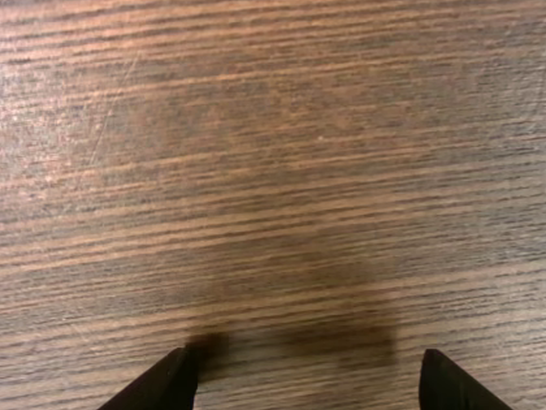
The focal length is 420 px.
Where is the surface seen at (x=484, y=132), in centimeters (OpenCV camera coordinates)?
(4.6, -1.6, 8.7)

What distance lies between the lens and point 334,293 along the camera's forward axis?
9.5 cm

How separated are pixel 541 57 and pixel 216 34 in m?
0.067

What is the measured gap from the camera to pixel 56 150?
0.088m

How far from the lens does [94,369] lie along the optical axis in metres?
0.099

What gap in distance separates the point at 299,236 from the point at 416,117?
35 millimetres

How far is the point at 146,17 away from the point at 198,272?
0.052m

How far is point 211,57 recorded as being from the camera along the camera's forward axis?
0.084 m

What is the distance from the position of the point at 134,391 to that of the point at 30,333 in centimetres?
3.9

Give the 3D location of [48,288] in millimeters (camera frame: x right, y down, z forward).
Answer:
(-48, 18, 94)

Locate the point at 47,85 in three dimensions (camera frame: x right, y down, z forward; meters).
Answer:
(-0.043, -0.023, 0.085)

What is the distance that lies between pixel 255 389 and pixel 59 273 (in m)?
0.051

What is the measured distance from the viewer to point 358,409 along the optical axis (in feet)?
0.337

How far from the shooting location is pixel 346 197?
9.1cm

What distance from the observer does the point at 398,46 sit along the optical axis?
0.084m

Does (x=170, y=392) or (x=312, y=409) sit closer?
(x=170, y=392)

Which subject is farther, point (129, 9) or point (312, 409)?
point (312, 409)

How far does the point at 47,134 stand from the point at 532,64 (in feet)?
0.328

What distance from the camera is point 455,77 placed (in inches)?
3.34

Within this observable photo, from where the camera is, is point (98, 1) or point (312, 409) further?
point (312, 409)

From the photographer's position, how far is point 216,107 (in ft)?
0.283
